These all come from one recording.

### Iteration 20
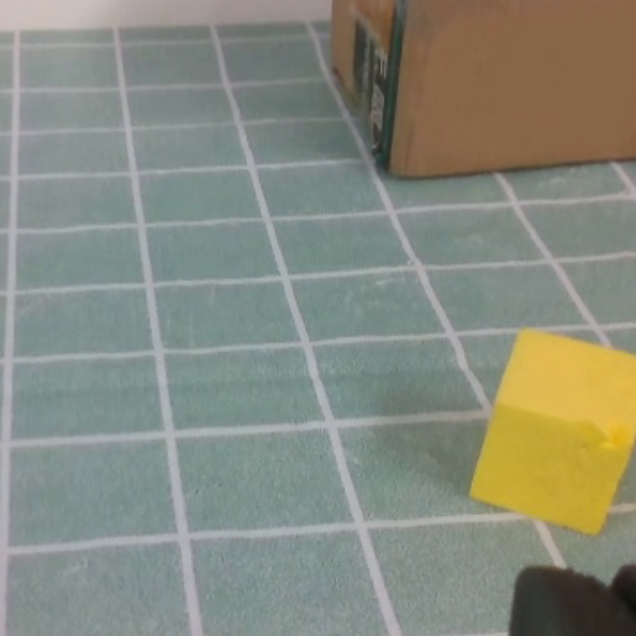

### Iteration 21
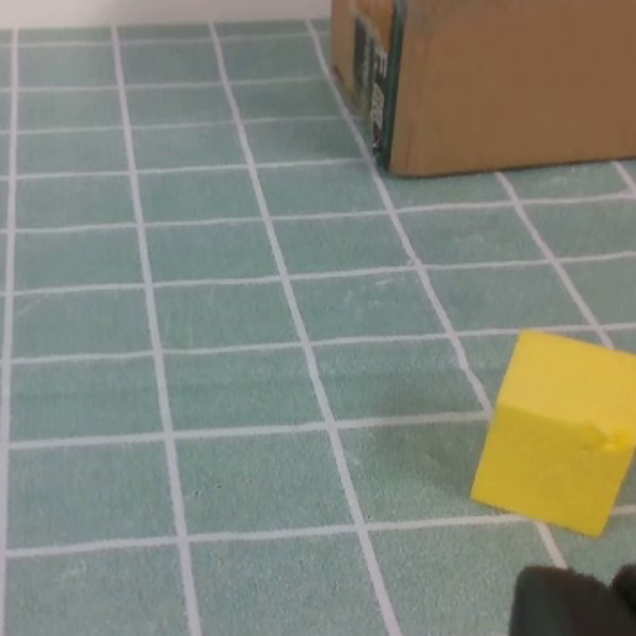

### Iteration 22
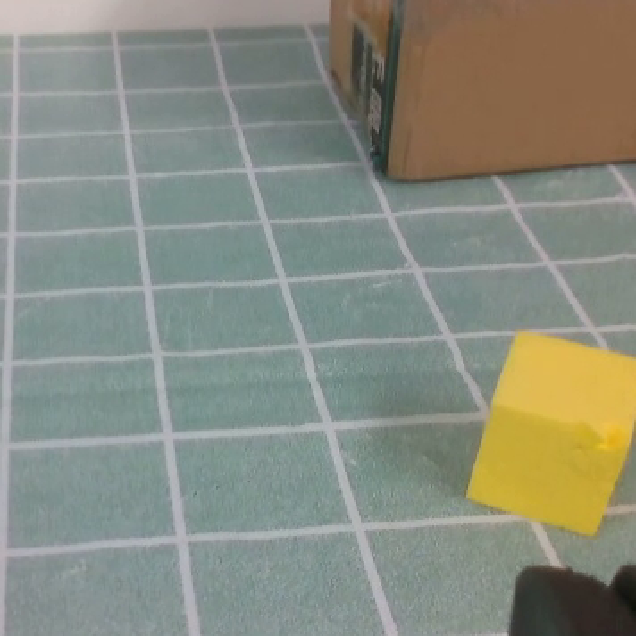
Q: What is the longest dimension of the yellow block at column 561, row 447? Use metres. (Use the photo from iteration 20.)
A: 0.049
